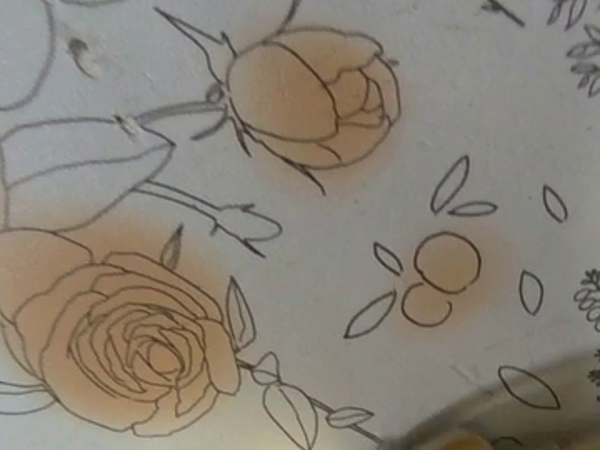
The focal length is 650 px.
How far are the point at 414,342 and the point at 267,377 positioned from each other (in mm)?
20

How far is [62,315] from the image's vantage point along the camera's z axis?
8.4 centimetres

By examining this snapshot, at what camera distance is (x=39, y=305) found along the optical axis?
0.274ft

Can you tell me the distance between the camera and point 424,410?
0.289 feet

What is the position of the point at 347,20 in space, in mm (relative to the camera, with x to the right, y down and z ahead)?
(5, -22, 71)

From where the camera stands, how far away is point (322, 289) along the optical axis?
8.2cm

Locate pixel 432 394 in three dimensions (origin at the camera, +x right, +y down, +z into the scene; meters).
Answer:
(0.018, 0.023, 0.087)

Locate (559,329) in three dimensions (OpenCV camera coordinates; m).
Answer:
(0.035, 0.014, 0.083)

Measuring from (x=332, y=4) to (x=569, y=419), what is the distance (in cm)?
6.4

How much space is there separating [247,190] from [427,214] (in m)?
0.022

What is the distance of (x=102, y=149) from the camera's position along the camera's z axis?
0.077m

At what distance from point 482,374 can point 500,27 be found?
4.5 cm

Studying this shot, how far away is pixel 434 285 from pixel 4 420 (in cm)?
6.0

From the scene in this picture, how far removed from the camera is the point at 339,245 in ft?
0.263

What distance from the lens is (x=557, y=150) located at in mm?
75

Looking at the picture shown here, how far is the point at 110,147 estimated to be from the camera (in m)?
0.077

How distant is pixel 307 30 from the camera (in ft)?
0.235

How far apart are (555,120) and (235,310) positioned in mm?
45
